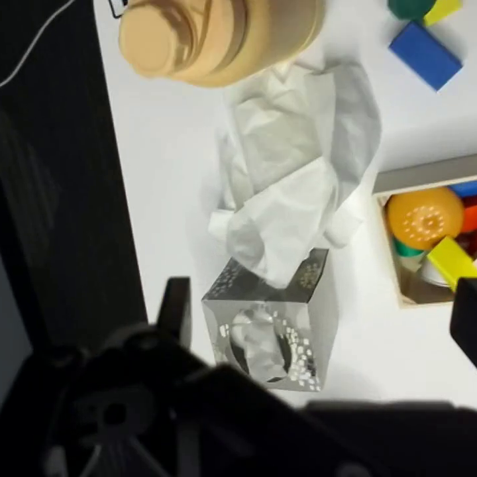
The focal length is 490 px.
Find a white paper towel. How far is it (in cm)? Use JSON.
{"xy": [299, 141], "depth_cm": 48.3}
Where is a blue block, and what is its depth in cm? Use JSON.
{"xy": [428, 58], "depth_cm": 43.6}
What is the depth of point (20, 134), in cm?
160.1
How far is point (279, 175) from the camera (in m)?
0.479
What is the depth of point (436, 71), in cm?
43.9
